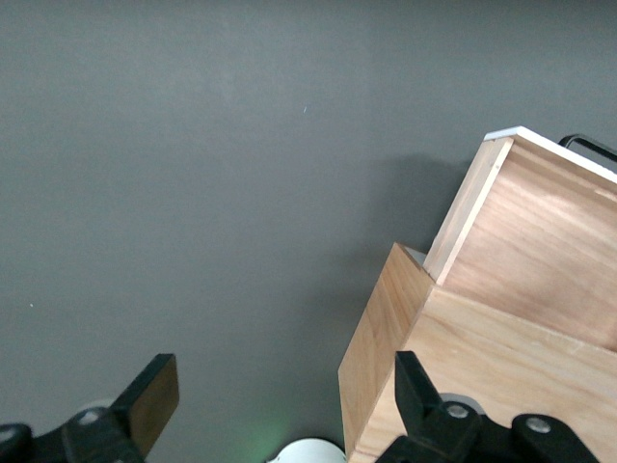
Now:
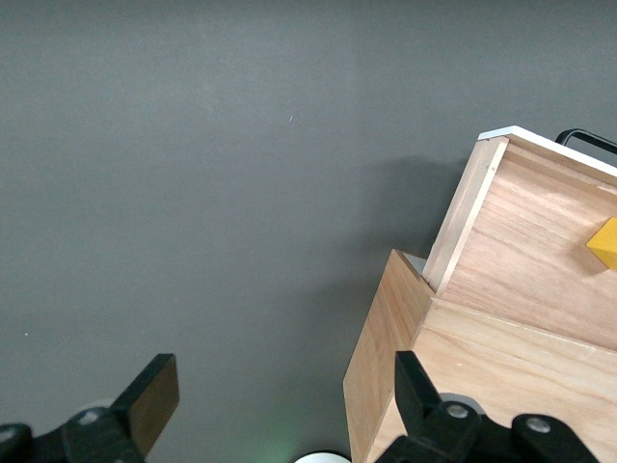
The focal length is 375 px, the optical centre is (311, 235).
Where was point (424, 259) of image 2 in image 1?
[425, 253]
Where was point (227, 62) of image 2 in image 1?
[246, 51]
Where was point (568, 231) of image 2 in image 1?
[564, 232]
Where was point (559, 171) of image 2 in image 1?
[559, 173]
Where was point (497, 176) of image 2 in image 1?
[500, 175]
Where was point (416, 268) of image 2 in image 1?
[417, 260]
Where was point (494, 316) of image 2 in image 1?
[489, 307]
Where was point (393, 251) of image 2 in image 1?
[395, 244]
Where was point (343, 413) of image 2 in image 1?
[337, 400]
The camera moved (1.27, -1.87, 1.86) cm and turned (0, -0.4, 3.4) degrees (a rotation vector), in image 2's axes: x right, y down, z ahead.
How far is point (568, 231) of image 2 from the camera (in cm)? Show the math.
Same point in image 1: (564, 232)
Lens distortion: small
Without the rotation = (564, 232) rotated by (0, 0.4, -3.4) degrees = (567, 217)
Parallax in y = 217 - 231 = -14 px
Pixels from centre = 217 - 235 = -18 px
Depth = (focal length · move down - pixels from centre · move ahead) / parallax = (375 · (-1.87) - (-18) · 1.86) / (-14) = (-701.25 - (-33.48)) / (-14) = -667.77 / (-14) = 47.7 cm
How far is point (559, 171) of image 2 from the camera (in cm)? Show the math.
Same point in image 1: (559, 173)
Lens distortion: small
Without the rotation = (559, 173) rotated by (0, 0.4, -3.4) degrees = (559, 158)
Parallax in y = 158 - 171 = -13 px
Pixels from centre = 158 - 235 = -77 px
Depth = (focal length · move down - pixels from centre · move ahead) / parallax = (375 · (-1.87) - (-77) · 1.86) / (-13) = (-701.25 - (-143.22)) / (-13) = -558.03 / (-13) = 42.9 cm
